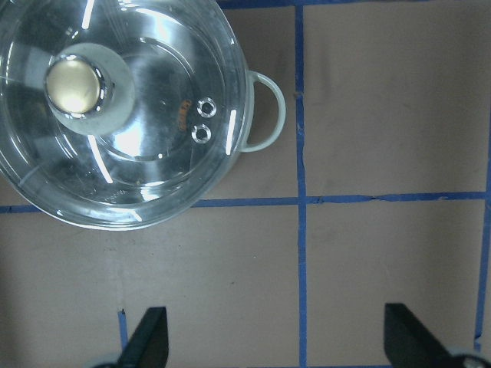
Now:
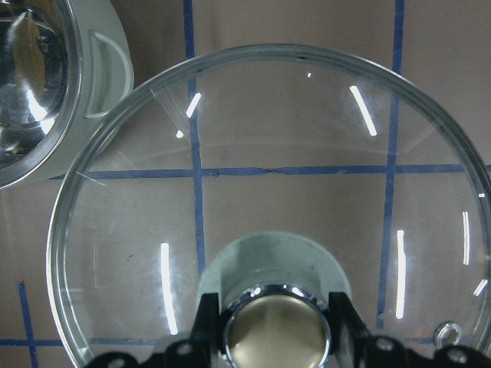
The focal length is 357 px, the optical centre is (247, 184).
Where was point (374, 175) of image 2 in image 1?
[473, 201]
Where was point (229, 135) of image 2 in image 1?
[334, 164]
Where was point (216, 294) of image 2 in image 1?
moved
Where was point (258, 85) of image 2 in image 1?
[365, 117]
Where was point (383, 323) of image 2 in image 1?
[481, 345]
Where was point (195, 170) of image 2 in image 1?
[300, 198]
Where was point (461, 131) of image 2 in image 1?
out of view
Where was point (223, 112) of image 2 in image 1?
[331, 142]
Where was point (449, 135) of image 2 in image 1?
out of view
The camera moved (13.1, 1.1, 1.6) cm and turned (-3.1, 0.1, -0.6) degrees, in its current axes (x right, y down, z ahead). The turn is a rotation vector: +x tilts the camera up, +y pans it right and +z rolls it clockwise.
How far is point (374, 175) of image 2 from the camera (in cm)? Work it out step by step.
Same point in image 1: (473, 201)
Lens distortion: small
With the camera's turn undone = (473, 201) rotated by (3.1, -0.1, 0.6) degrees = (472, 184)
Disparity in x = 472 − 374 = 98 px
Pixels from centre = 472 − 247 = 225 px
Depth = (focal length × move right − pixels from centre × move ahead) ÷ disparity = (357 × 13.1 − 225 × 1.6) ÷ 98 = (4676.7 − 360) ÷ 98 = 4316.7 ÷ 98 = 44.0 cm
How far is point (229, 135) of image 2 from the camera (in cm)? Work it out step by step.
Same point in image 1: (334, 164)
Lens distortion: small
With the camera's turn undone = (334, 164) rotated by (3.1, -0.1, 0.6) degrees = (334, 145)
Disparity in x = 334 − 229 = 105 px
Pixels from centre = 334 − 247 = 87 px
Depth = (focal length × move right − pixels from centre × move ahead) ÷ disparity = (357 × 13.1 − 87 × 1.6) ÷ 105 = (4676.7 − 139.2) ÷ 105 = 4537.5 ÷ 105 = 43.2 cm
